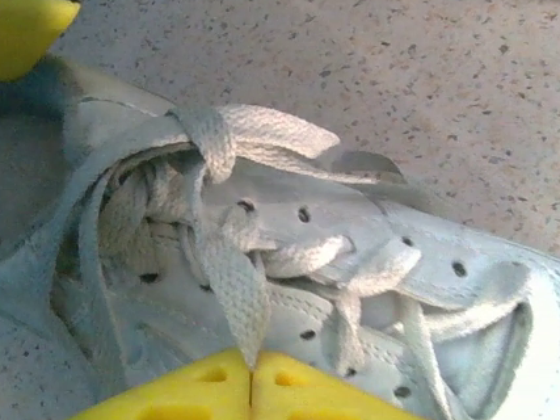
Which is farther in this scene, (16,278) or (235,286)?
(16,278)

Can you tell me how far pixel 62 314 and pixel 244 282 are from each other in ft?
0.169

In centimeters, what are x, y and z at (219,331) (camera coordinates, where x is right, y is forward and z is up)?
(-1.2, 10.5, -2.5)

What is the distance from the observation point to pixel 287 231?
4.16 inches

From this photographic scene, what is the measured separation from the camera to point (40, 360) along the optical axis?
0.681ft

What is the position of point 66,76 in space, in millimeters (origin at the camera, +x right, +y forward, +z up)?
(-53, 122, 33)

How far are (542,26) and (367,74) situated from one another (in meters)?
0.074

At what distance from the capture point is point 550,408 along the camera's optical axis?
0.111 meters

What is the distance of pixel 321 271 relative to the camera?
0.106 m

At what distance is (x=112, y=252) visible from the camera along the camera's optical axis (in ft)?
0.339

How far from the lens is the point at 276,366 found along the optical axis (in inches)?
3.30

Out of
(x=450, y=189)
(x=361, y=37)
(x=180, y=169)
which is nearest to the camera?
(x=180, y=169)

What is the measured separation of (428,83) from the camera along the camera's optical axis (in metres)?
0.218

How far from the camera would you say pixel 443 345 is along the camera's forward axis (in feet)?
0.368

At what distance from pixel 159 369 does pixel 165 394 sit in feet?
0.115

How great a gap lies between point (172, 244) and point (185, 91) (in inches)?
5.82

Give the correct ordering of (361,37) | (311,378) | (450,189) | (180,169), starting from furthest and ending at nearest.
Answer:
(361,37), (450,189), (180,169), (311,378)

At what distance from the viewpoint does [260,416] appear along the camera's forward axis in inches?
2.73

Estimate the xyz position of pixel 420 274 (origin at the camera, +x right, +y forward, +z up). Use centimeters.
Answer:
(2.9, 10.9, -1.3)

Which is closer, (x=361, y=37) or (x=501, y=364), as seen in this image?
(x=501, y=364)

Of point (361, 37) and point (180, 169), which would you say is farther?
point (361, 37)

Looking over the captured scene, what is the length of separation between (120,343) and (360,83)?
159 millimetres

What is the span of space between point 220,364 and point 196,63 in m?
0.186
